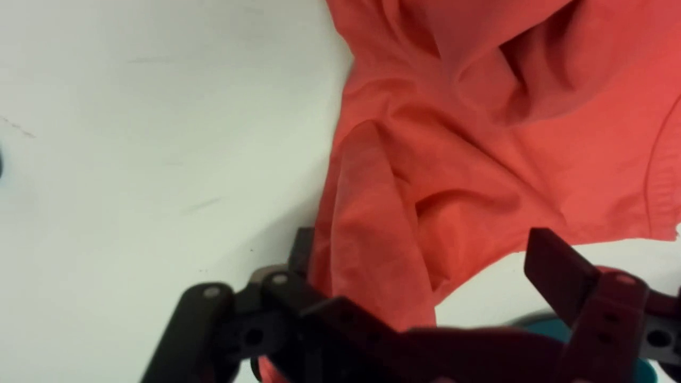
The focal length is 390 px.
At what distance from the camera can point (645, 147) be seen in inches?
8.56

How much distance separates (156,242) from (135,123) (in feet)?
0.371

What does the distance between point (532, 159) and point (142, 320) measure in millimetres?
394

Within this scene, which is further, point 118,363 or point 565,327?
point 118,363

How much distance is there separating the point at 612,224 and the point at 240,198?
0.250 meters

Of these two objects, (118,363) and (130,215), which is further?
(118,363)

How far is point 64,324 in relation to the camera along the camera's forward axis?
16.75 inches

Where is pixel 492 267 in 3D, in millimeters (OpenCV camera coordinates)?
(113, 56, 295)

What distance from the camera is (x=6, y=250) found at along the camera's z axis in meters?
0.356

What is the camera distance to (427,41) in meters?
0.189

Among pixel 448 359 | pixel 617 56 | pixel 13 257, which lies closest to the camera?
pixel 448 359

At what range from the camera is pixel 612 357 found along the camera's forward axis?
3.06 inches

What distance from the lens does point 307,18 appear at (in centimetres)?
20.9

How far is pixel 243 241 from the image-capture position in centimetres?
31.6

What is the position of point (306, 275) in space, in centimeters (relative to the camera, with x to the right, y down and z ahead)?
(-1.2, 2.8, 13.1)

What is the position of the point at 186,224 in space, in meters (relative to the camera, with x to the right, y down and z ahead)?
(-0.124, 0.025, 0.311)

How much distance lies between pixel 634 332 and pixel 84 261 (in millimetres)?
403

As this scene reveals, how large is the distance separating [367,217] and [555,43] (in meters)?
0.123

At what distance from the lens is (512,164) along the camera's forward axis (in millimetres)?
222

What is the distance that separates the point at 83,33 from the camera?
8.97 inches

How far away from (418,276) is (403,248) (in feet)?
0.058

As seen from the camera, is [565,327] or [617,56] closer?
[617,56]

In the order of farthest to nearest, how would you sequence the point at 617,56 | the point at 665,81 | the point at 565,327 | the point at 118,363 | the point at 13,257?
1. the point at 118,363
2. the point at 13,257
3. the point at 565,327
4. the point at 665,81
5. the point at 617,56
